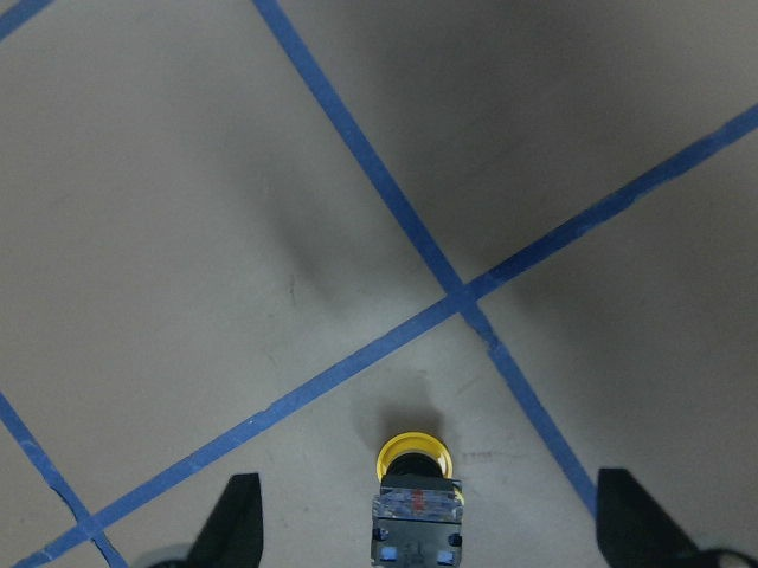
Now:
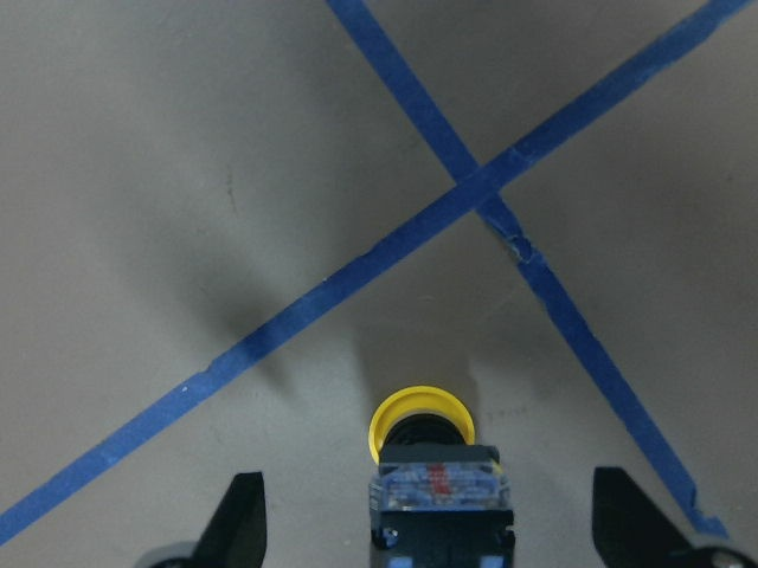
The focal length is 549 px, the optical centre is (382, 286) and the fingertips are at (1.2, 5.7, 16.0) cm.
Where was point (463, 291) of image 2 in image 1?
[448, 368]
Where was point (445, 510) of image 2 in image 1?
[419, 520]
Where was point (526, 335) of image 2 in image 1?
[492, 401]
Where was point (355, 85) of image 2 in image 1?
[381, 228]
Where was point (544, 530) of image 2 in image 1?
[501, 543]
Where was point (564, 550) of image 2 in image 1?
[516, 559]
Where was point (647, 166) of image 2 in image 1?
[583, 290]
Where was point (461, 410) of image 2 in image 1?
[443, 451]
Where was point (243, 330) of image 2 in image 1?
[294, 384]
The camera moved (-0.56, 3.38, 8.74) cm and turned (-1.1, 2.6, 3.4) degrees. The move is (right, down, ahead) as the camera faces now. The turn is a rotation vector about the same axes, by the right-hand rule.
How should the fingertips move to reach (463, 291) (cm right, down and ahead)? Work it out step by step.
Same point in image 1: (448, 368)
Lens distortion: small
Without the rotation = (448, 368) rotated by (1.1, -2.6, -3.4) degrees = (427, 354)
Disparity in y = 354 - 291 = 63 px
Pixels from centre = 354 - 286 = 68 px
Depth = (focal length * move down - pixels from centre * move ahead) / disparity = (549 * 3.38 - 68 * 8.74) / 63 = (1855.62 - 594.32) / 63 = 1261.3 / 63 = 20.0 cm
Right of the camera = (x - centre x) * depth / focal length = (463 - 382) * 20.0 / 549 = 3.0 cm
Down from the camera = (y - centre y) * depth / focal length = (291 - 286) * 20.0 / 549 = 0.2 cm
Offset = (right, down, depth) - fingertips = (3.0, 0.2, 20.0) - (1.2, 5.7, 16.0) = (1.8, -5.5, 4.0) cm
Between the fingers? no
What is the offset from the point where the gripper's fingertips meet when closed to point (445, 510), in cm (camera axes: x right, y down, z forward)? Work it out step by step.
Same point in image 1: (419, 520)
Lens distortion: small
Without the rotation = (419, 520) rotated by (1.1, -2.6, -3.4) degrees = (407, 505)
Disparity in x = 407 - 445 = -38 px
Pixels from centre = 407 - 382 = 25 px
Depth = (focal length * move right - pixels from centre * move ahead) / disparity = (549 * (-0.56) - 25 * 8.74) / (-38) = (-307.44 - 218.5) / (-38) = -525.94 / (-38) = 13.8 cm
Right of the camera = (x - centre x) * depth / focal length = (445 - 382) * 13.8 / 549 = 1.6 cm
Down from the camera = (y - centre y) * depth / focal length = (510 - 286) * 13.8 / 549 = 5.6 cm
Offset = (right, down, depth) - fingertips = (1.6, 5.6, 13.8) - (1.2, 5.7, 16.0) = (0.4, -0.1, -2.2) cm
Between the fingers? yes
